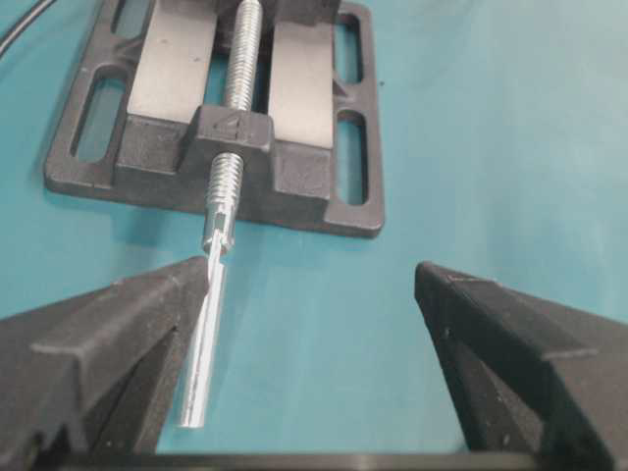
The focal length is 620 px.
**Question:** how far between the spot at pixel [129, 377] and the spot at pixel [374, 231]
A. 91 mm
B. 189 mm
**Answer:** B

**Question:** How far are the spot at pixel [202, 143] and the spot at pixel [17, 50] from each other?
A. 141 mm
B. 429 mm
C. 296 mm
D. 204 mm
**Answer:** A

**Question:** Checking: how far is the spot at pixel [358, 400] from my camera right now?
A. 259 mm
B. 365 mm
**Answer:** A

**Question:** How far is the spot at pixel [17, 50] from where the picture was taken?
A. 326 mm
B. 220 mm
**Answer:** A

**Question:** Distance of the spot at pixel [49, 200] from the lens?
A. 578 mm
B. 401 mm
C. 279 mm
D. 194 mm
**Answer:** C

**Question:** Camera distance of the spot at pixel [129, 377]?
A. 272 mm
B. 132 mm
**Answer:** B

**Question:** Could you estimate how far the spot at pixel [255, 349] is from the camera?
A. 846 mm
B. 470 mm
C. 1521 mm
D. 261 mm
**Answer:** D

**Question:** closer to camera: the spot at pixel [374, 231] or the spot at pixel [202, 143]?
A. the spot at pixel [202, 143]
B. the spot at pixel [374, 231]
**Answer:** A

